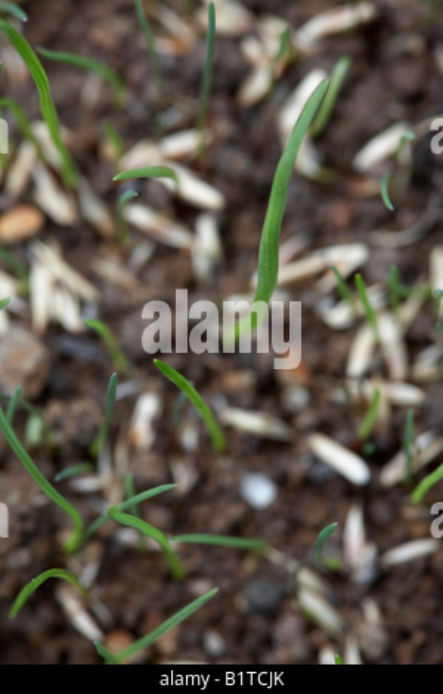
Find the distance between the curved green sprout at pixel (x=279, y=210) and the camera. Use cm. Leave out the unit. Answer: 13
